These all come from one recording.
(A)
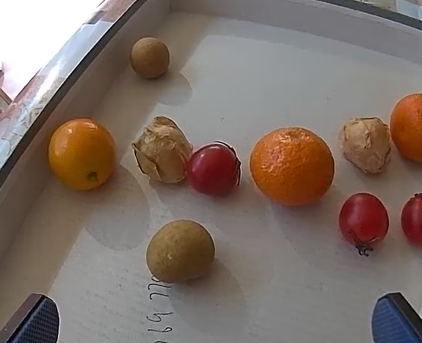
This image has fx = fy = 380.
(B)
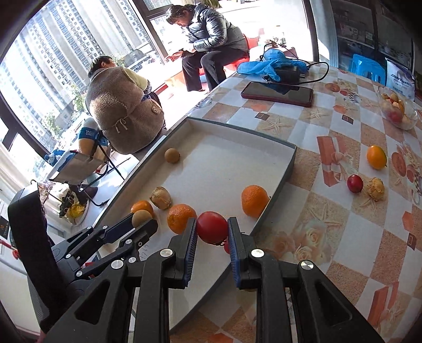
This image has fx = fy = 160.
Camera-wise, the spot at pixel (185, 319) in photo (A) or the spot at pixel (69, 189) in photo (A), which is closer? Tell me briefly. The spot at pixel (185, 319) in photo (A), it seems.
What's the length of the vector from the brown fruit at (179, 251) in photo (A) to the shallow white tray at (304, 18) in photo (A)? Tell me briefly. Around 191 millimeters, point to point.
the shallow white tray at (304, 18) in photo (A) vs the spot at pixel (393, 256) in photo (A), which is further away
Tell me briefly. The shallow white tray at (304, 18) in photo (A) is further.
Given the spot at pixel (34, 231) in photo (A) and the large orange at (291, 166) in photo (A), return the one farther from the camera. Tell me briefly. It would be the spot at pixel (34, 231) in photo (A).
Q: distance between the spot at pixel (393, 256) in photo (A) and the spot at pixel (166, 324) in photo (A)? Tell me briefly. They're about 108 millimeters apart.
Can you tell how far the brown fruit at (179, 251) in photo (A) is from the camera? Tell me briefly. It's about 143 millimeters away.
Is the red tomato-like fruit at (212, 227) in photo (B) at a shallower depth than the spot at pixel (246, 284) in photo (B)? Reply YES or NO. NO
